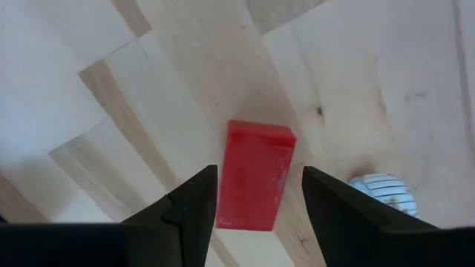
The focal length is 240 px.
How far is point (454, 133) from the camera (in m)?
0.140
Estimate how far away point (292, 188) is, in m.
0.149
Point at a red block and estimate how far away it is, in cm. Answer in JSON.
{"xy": [254, 176], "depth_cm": 12.6}
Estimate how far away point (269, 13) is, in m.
0.111
